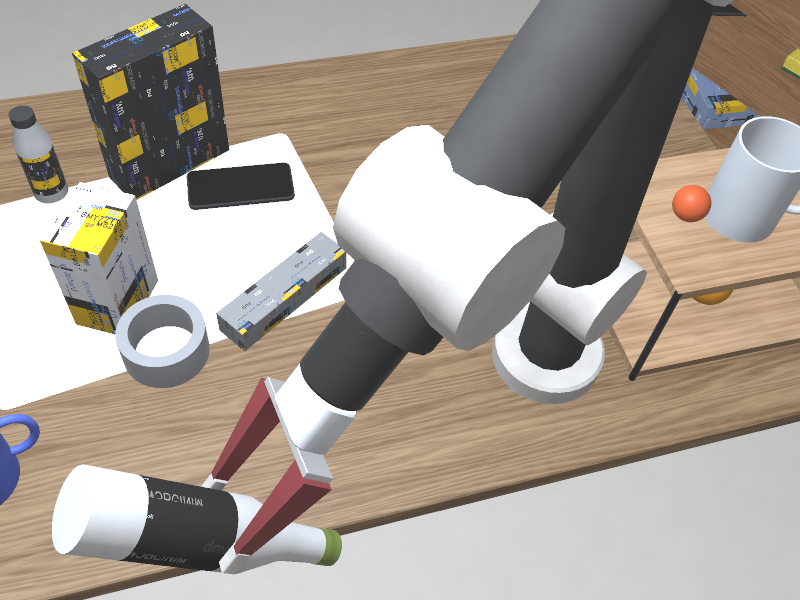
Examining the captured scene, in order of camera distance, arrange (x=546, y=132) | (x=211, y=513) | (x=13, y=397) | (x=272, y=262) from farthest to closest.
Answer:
(x=272, y=262) → (x=13, y=397) → (x=211, y=513) → (x=546, y=132)

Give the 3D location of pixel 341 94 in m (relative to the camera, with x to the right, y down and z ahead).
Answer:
(-0.093, -0.326, 1.346)

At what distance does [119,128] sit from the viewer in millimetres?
1082

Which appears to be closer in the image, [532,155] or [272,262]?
[532,155]

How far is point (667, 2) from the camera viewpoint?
0.529 meters

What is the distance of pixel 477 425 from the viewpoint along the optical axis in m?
1.013

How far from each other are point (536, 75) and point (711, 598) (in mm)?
1447

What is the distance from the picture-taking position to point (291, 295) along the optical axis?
1062mm

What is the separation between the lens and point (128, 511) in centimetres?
57.6

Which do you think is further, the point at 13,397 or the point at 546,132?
the point at 13,397

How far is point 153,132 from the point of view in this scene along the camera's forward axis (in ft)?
3.700

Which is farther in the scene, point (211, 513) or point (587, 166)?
point (587, 166)

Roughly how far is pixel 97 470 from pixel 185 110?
67.8cm

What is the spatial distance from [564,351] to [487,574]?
0.824 metres

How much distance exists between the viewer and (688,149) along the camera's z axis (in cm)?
132.2

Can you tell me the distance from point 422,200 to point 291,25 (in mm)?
2290

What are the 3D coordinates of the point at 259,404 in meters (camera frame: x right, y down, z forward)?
(-0.106, 0.079, 0.642)

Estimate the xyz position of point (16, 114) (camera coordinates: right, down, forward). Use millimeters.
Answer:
(-484, -234, 1072)

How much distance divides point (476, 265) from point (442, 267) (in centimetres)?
2.3

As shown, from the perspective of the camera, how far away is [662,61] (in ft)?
2.056

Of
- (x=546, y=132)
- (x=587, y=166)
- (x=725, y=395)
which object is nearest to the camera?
(x=546, y=132)

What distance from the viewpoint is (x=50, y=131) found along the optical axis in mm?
1257

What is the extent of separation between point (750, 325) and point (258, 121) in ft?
2.509
